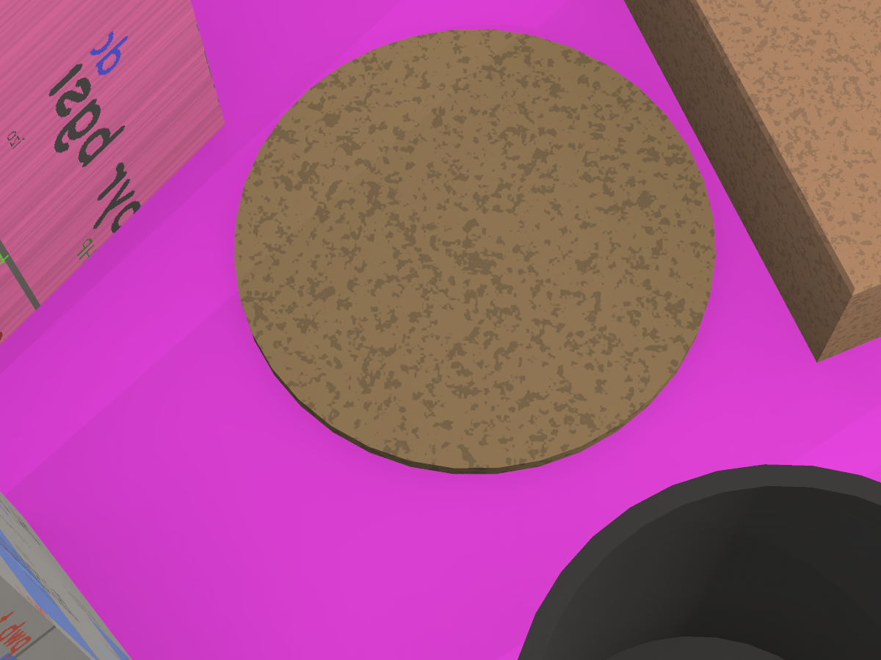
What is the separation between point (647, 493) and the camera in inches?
13.39

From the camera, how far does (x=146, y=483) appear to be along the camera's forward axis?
0.34m

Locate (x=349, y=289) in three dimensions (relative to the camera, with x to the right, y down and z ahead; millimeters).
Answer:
(-18, -8, 352)

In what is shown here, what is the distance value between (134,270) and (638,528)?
16.0 cm

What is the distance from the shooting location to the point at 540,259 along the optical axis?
1.161 feet

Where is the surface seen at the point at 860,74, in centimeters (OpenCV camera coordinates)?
(7.9, -4.8, 33.1)

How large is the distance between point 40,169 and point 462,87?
0.09 meters

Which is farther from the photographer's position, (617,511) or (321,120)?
(321,120)

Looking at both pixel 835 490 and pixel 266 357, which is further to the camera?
pixel 266 357

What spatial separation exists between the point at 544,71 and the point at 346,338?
0.07 meters

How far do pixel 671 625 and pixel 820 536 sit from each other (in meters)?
0.07

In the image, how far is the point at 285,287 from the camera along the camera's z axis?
353 mm

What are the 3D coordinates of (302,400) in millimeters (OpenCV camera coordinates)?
(-27, 14, 344)

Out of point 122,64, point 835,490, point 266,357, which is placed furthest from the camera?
point 266,357

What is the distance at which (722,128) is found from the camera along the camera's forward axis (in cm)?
34.9

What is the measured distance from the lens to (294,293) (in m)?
0.35

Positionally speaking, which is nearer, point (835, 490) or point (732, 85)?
point (835, 490)

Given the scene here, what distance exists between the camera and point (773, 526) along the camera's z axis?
252 millimetres

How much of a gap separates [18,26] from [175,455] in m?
0.10

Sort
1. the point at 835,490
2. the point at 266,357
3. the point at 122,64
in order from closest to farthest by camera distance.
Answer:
the point at 835,490 < the point at 122,64 < the point at 266,357

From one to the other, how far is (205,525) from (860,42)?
0.16m

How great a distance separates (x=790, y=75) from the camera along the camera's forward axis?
0.33 m

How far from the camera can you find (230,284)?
0.36 meters
